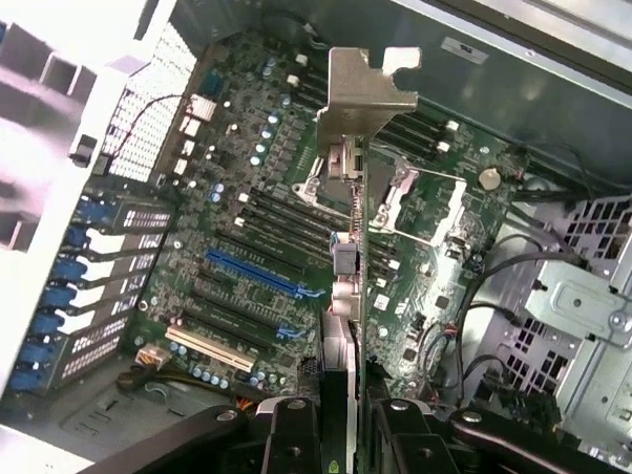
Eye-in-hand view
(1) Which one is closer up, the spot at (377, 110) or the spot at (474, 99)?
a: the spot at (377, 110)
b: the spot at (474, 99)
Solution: a
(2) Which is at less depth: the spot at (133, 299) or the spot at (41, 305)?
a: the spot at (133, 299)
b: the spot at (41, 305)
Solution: b
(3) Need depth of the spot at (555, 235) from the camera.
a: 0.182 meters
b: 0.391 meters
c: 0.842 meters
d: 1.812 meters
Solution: b
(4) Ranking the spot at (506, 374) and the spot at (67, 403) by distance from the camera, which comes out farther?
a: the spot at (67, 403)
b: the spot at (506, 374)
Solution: b
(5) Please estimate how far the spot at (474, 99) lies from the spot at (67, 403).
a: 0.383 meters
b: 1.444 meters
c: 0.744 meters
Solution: a
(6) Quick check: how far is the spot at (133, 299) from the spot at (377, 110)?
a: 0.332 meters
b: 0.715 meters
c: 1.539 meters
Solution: a
